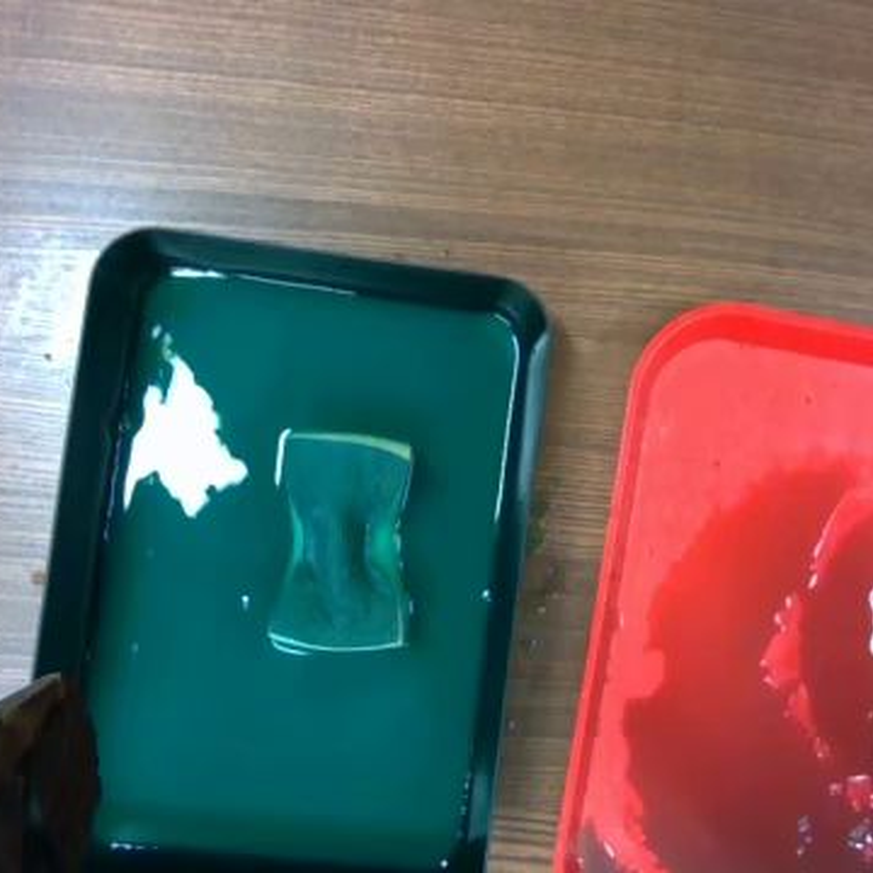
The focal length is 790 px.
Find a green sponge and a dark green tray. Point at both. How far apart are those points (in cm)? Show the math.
Green sponge: pixel (345, 471), depth: about 32.9 cm
Dark green tray: pixel (398, 294), depth: about 35.6 cm
Gap in the image plane: about 8.1 cm
Depth gap = 35.6 - 32.9 = 2.7 cm
Total distance = sqrt(gap in the image plane^2 + depth gap^2) = sqrt(8.1^2 + 2.7^2) = 8.5 cm
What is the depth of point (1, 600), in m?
0.342
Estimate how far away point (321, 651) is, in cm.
35.0
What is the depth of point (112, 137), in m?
0.355
